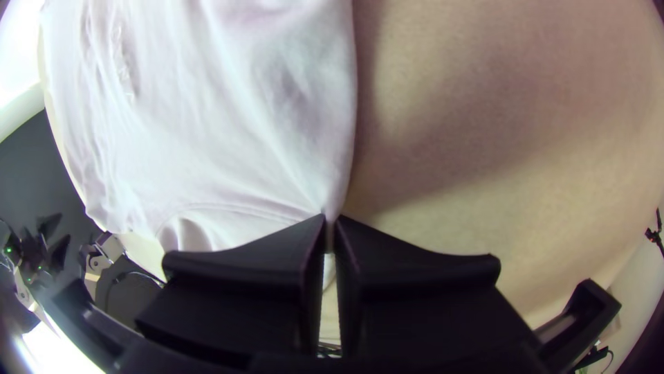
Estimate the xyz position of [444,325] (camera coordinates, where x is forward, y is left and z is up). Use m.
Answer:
(0.030, -0.020, -0.029)

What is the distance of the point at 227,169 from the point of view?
115 millimetres

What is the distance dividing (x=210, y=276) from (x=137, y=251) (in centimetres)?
47.8

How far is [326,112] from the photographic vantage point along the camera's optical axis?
87 millimetres

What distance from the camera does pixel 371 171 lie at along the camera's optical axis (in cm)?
9.9

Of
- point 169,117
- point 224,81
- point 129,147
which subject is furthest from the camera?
point 129,147

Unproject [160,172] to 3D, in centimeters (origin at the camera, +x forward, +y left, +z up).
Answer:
(14.1, 12.4, -1.1)

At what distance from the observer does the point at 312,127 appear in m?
0.09

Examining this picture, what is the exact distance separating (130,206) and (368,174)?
25.8 cm

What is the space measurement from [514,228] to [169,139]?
20.3 centimetres

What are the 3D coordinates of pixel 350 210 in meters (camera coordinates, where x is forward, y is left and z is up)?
(0.112, -0.009, -0.025)

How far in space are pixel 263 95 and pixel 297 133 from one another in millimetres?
20

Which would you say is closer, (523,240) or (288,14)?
(288,14)

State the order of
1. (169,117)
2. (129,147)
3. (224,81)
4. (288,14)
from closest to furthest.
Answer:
1. (288,14)
2. (224,81)
3. (169,117)
4. (129,147)

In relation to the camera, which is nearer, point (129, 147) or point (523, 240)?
point (523, 240)

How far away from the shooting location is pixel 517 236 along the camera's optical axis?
9.4cm

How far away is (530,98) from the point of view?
0.06 meters

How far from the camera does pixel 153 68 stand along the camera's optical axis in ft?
0.34

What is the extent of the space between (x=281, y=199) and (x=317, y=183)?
0.078 ft

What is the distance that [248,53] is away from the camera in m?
0.08

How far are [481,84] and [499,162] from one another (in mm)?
34

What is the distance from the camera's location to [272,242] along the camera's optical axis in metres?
0.06

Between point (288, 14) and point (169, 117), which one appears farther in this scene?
point (169, 117)
